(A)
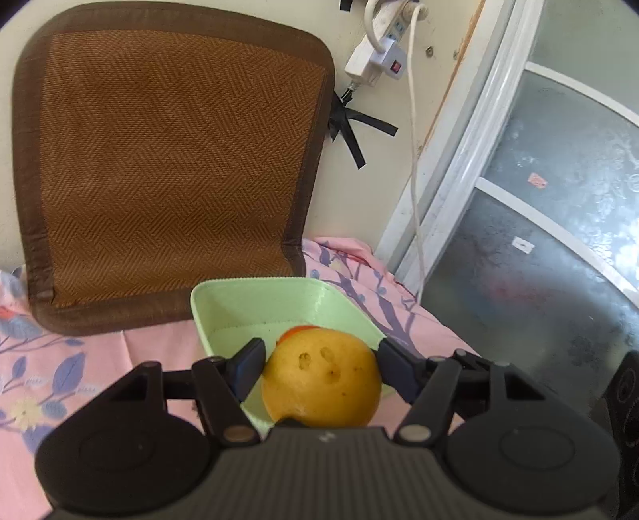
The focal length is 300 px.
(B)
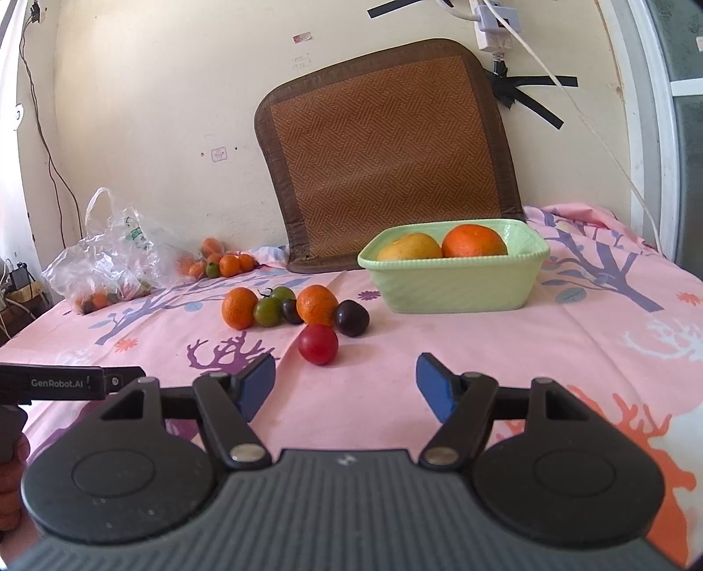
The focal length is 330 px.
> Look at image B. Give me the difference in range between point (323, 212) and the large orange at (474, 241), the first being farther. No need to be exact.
26 cm
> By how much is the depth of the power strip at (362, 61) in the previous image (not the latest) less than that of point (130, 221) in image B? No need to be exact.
22 cm
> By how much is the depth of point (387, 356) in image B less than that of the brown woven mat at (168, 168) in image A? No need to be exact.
4 cm
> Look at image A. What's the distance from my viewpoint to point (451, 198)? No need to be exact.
53 cm
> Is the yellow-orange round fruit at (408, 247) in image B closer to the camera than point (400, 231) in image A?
Yep
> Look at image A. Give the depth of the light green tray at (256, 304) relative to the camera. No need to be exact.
32 cm
